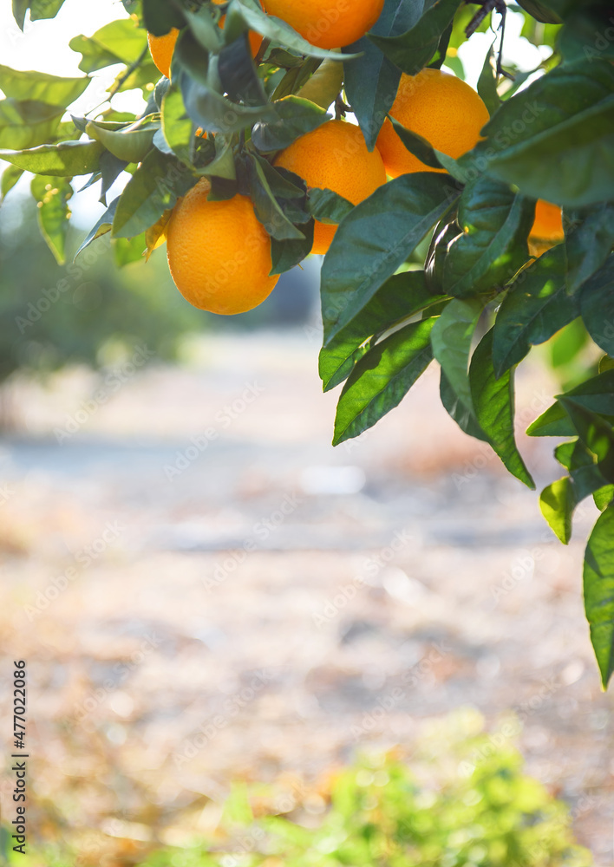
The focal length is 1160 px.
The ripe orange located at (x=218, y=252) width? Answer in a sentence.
A grasp on the ripe orange located at (x=218, y=252) requires a jaw opening of about 6.5 cm.

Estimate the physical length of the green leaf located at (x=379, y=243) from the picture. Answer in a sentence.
The real-world length of the green leaf located at (x=379, y=243) comes to approximately 11.4 cm.

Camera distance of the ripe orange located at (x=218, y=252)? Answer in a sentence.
Seen from the camera, the ripe orange located at (x=218, y=252) lies at a depth of 72.4 cm.

